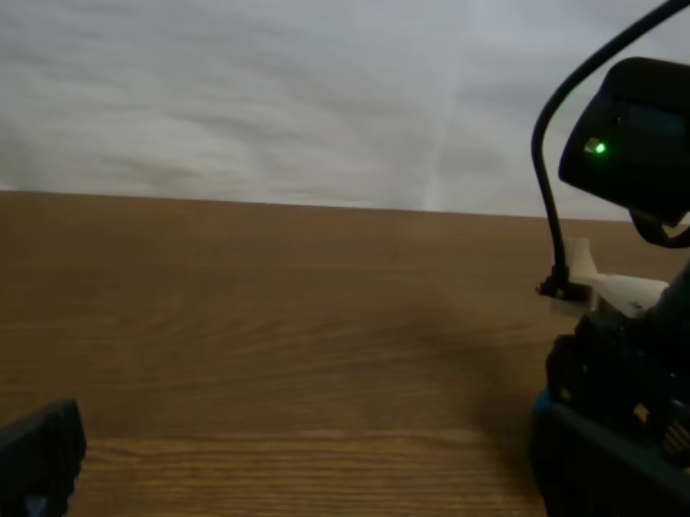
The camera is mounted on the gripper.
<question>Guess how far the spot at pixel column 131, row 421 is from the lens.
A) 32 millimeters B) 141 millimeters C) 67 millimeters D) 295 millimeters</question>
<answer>D) 295 millimeters</answer>
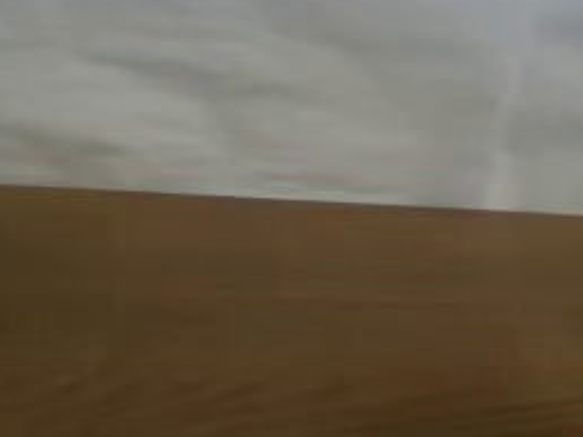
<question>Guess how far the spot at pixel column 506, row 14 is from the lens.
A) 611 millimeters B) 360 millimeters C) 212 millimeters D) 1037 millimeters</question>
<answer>A) 611 millimeters</answer>
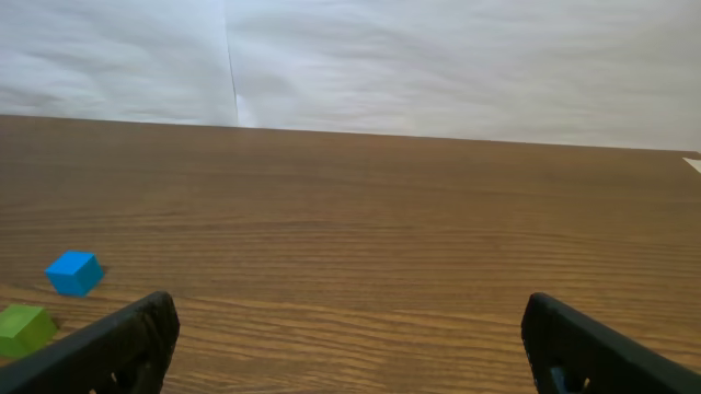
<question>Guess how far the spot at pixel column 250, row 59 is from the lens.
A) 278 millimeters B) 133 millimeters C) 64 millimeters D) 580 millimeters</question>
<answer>D) 580 millimeters</answer>
